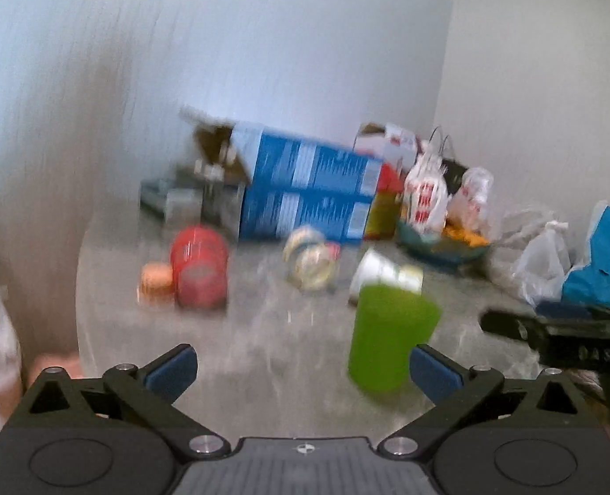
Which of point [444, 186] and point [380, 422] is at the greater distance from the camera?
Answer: point [444, 186]
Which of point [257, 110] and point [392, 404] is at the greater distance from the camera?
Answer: point [257, 110]
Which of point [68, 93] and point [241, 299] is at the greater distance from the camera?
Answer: point [68, 93]
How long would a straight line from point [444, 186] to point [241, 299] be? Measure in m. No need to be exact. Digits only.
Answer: 0.54
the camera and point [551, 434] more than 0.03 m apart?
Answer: yes
